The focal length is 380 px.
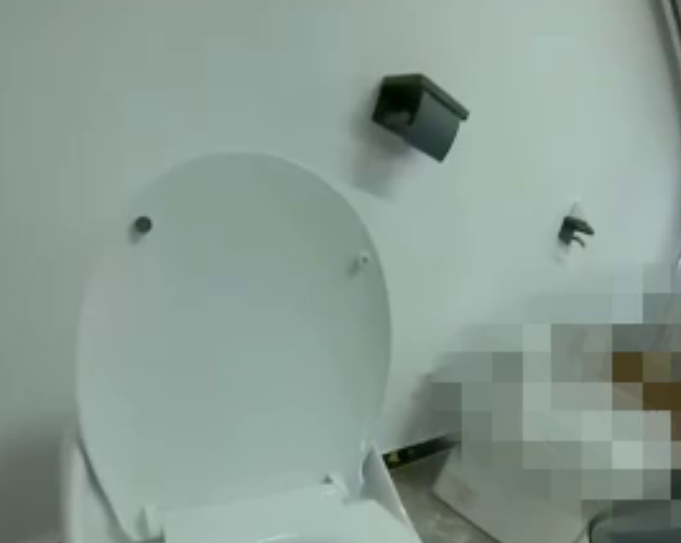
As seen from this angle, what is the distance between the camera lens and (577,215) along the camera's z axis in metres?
1.591

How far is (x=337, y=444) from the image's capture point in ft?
1.534

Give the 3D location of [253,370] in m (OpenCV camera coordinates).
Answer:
(-0.099, 0.107, 0.419)

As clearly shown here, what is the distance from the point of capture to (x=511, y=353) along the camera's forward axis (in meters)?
1.056

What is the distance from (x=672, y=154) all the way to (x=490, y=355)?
2773 millimetres

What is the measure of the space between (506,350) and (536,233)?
592mm

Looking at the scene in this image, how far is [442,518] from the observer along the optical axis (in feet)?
3.325

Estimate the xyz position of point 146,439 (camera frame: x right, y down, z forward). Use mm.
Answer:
(-201, 157, 344)

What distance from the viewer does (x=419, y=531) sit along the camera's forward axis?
0.937 m

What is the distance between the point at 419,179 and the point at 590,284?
1.644 metres

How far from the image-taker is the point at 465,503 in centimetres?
105.3

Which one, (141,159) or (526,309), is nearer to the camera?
(141,159)

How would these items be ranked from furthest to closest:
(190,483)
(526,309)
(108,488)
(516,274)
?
(526,309), (516,274), (190,483), (108,488)

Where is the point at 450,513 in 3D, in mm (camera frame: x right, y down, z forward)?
(362, 772, 1044)

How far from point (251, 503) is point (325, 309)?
250 millimetres

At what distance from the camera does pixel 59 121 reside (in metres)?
0.502

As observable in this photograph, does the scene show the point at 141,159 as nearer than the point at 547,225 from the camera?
Yes

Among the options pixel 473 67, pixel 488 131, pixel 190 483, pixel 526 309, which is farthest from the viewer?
pixel 526 309

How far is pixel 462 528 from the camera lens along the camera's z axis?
976 mm

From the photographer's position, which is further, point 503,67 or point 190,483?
point 503,67

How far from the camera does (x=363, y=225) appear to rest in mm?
487

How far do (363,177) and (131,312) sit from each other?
0.618m

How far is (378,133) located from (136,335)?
679 mm
